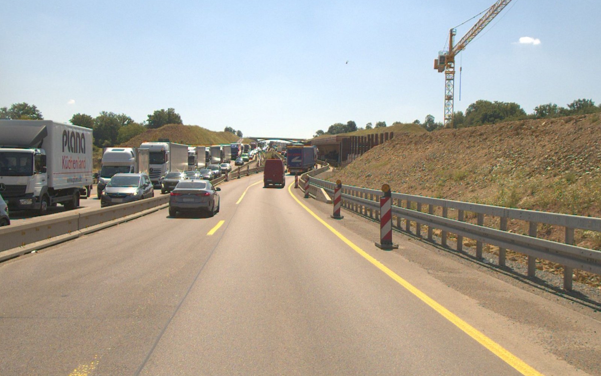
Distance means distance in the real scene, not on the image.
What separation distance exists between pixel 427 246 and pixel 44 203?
15.5 m

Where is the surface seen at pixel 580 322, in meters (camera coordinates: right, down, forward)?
(3.28, 1.50, 7.26)

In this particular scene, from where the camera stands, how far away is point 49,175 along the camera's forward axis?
79.7 feet

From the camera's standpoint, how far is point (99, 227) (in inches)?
689

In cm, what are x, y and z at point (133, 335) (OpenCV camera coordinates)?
(-169, 142, 612)

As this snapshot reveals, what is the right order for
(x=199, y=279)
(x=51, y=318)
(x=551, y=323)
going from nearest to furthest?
(x=51, y=318)
(x=551, y=323)
(x=199, y=279)

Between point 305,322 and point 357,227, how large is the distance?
1347 centimetres

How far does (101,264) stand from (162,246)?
3.11 m

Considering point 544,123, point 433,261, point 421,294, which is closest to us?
point 421,294

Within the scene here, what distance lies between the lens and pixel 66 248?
43.9 ft

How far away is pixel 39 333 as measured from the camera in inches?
239

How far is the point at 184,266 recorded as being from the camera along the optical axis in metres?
11.0

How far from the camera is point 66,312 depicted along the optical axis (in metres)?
7.07

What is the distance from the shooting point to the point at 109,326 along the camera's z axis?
21.1 ft

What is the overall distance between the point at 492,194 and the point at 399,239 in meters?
10.5

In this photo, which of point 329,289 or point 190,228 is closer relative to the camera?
point 329,289

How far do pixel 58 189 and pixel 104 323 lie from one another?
1998 cm

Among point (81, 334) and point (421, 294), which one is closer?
point (81, 334)

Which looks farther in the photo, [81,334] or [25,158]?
[25,158]

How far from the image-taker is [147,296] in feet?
26.4

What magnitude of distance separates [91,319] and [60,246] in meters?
7.85

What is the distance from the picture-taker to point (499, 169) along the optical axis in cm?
2878

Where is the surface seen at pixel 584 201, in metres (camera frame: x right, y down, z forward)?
(9.08, 0.40, 19.74)
